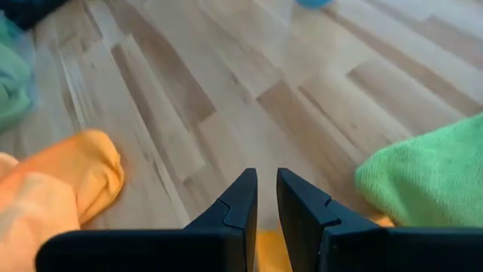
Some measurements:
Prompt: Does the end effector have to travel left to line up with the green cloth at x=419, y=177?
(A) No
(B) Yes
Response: A

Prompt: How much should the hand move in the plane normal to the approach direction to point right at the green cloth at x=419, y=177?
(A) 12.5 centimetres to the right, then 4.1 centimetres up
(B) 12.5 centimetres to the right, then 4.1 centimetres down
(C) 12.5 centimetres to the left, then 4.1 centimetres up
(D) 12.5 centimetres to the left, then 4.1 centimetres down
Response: B

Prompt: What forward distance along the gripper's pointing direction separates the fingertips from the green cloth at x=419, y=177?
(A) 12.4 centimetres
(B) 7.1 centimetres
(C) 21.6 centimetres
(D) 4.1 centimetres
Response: B

